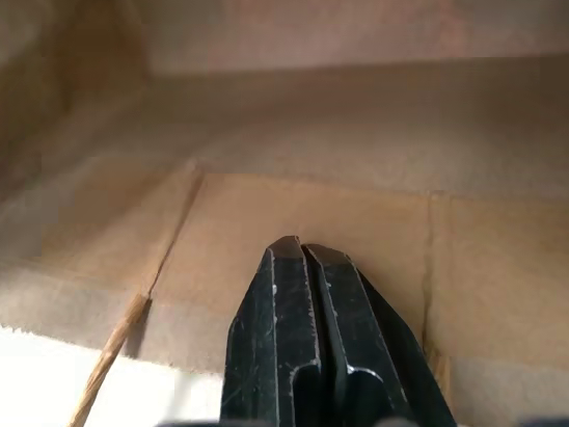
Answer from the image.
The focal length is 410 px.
Say which is more distant from the camera: the surface at (510, 290) or the surface at (3, 285).
the surface at (3, 285)
What distance separates the surface at (144, 160) from the camera?
about 152 mm
what is distance between the surface at (478, 236) and the surface at (175, 303)
about 80 mm
How far from the camera would you say the surface at (175, 303) is?
about 105 mm
